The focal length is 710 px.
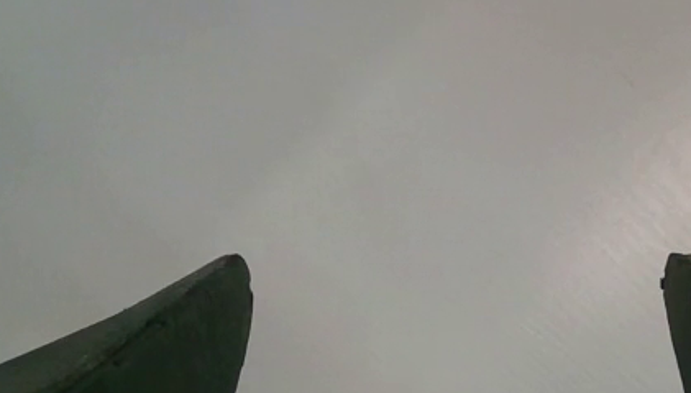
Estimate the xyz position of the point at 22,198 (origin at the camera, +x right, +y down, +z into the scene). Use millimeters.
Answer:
(-112, 1, 272)

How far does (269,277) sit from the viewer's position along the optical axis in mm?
273

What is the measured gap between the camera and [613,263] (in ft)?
0.84

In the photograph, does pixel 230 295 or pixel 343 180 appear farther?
pixel 343 180

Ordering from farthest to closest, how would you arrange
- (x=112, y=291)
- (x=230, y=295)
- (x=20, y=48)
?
(x=112, y=291), (x=20, y=48), (x=230, y=295)

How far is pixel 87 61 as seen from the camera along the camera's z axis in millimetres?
254

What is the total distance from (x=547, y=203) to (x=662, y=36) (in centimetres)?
7.1

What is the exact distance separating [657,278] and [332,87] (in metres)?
0.14

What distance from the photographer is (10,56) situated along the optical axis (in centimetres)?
25.6

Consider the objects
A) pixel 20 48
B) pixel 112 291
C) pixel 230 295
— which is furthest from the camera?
pixel 112 291

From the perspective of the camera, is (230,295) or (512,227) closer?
(230,295)

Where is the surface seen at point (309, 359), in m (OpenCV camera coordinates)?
(-0.013, 0.063, 0.282)

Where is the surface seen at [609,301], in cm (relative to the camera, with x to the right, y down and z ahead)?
(10.2, 4.1, 26.2)

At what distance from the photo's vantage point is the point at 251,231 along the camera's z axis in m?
0.27

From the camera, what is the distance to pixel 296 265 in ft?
0.89

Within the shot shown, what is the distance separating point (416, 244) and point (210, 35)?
0.10 meters

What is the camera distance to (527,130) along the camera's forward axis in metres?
0.24

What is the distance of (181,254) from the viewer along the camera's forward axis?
273 mm

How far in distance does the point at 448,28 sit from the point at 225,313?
0.14 m

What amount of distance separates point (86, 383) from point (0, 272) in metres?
0.21

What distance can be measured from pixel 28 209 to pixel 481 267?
0.538 ft

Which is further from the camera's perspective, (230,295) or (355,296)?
(355,296)

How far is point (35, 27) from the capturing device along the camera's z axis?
25.2 centimetres
